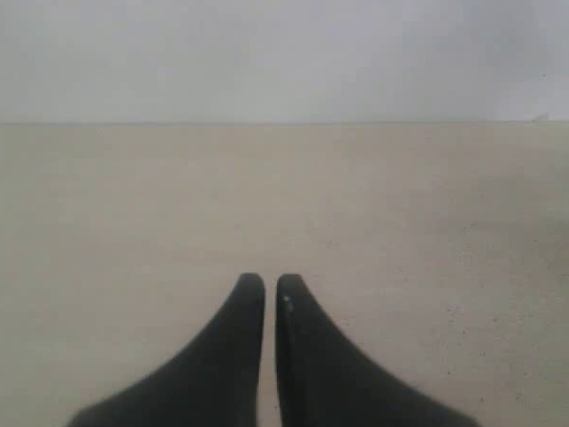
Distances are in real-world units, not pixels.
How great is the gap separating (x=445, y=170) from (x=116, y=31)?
0.443 meters

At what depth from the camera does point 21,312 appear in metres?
0.354

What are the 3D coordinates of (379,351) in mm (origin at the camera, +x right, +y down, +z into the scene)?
(64, 93, 325)

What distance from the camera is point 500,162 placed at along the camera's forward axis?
557mm

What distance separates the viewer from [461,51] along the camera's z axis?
2.007 ft

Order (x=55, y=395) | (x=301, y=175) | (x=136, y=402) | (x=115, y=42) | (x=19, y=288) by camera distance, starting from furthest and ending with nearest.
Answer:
1. (x=115, y=42)
2. (x=301, y=175)
3. (x=19, y=288)
4. (x=55, y=395)
5. (x=136, y=402)

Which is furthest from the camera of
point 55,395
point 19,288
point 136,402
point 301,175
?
point 301,175

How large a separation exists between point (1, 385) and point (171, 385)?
29.6 cm

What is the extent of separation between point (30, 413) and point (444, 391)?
25.1 centimetres

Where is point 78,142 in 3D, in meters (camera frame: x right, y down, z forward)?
(-0.270, -0.093, 0.615)

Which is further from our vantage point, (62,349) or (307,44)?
(307,44)

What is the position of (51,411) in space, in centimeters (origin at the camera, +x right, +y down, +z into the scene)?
(-14.0, 11.9, 28.7)

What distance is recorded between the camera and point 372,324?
13.52 inches

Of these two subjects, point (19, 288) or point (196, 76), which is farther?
point (196, 76)

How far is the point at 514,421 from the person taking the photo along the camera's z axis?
0.920ft

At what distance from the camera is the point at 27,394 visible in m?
0.297

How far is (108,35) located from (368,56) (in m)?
0.339

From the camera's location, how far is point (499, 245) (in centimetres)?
41.6

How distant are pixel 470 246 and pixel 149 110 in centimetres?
46.6

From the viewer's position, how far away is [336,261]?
400 millimetres

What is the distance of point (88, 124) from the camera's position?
2.187 feet

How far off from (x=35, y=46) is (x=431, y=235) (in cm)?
54.7
